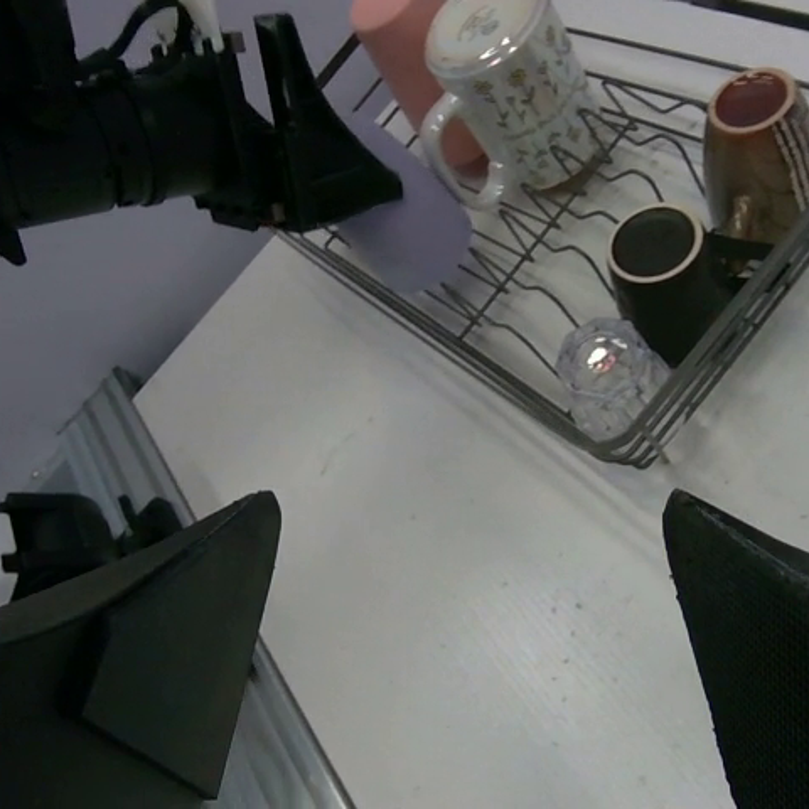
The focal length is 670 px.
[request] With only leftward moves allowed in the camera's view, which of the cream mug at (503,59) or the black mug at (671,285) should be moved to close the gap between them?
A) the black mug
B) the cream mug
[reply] A) the black mug
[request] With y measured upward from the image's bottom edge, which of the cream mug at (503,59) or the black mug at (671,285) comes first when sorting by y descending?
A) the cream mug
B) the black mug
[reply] A) the cream mug
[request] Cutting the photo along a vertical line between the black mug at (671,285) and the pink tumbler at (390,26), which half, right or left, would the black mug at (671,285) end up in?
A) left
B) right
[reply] B) right
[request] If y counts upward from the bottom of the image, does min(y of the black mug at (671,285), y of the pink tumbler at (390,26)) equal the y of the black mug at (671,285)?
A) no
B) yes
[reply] B) yes
